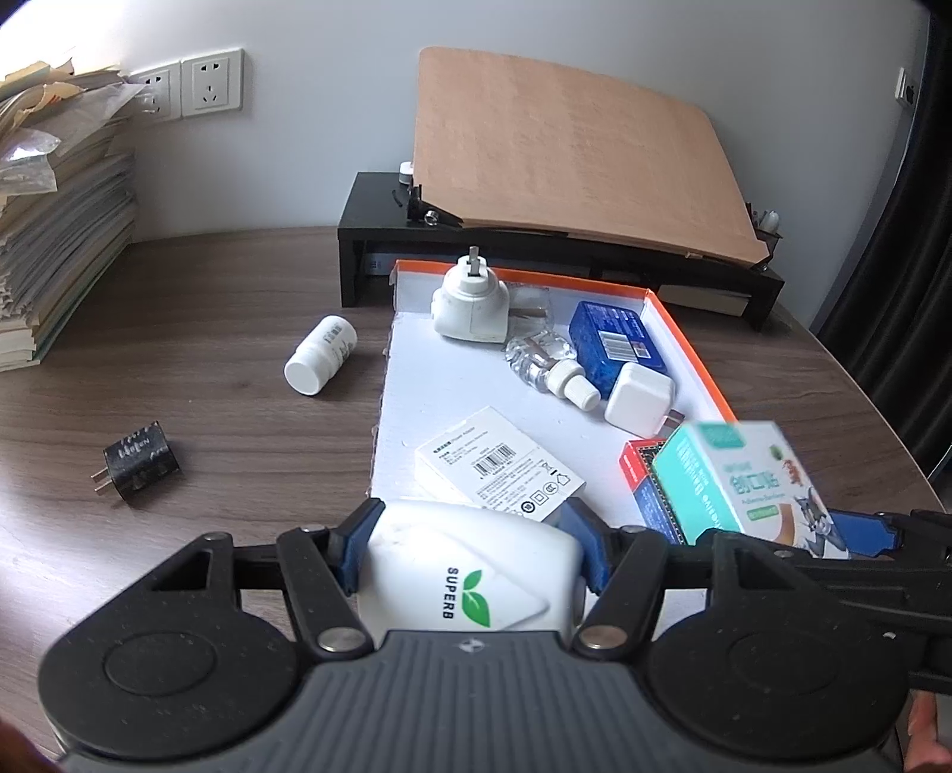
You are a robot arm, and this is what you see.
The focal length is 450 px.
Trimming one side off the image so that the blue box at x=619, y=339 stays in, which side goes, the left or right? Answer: left
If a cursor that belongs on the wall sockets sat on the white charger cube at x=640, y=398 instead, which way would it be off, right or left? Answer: right
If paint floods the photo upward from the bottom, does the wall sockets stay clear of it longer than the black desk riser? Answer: yes
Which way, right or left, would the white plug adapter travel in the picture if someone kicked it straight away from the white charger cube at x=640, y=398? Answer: left
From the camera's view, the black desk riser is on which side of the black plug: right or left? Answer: right
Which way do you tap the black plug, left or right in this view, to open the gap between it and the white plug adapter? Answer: left
